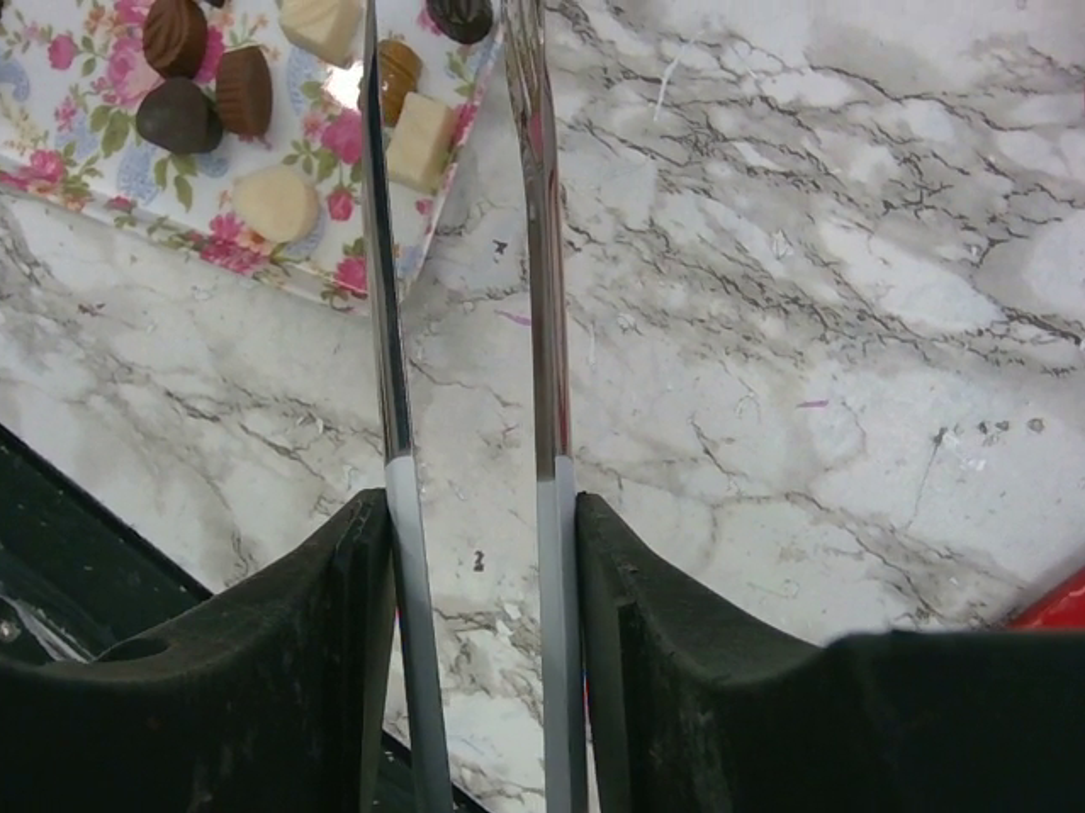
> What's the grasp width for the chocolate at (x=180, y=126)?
33 millimeters
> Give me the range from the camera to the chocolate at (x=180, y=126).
309 millimeters
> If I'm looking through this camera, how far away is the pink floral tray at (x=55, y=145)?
342 millimeters
